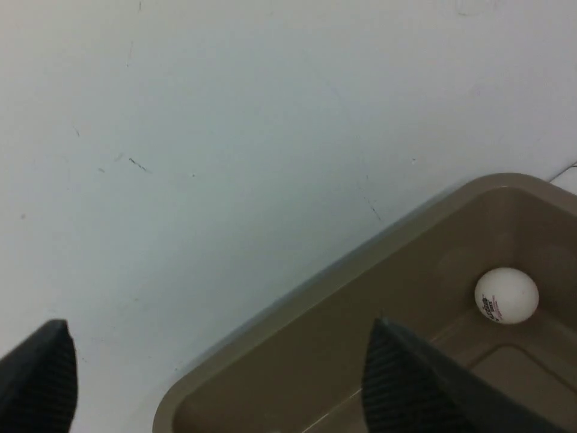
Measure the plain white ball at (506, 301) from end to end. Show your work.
Real size ≈ 3.9 cm
Edge pixels: (506, 267), (506, 323)
Apparent size = 323 − 267 = 56 px
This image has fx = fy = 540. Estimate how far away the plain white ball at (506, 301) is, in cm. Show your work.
Depth = focal length × real size ÷ apparent size = 540 × 3.9 ÷ 56 = 37.6 cm
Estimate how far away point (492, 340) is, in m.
0.394
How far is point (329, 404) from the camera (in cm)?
39.4
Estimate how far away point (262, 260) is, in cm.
37.4
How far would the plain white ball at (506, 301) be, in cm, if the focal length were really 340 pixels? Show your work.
Depth = focal length × real size ÷ apparent size = 340 × 3.9 ÷ 56 = 23.7 cm
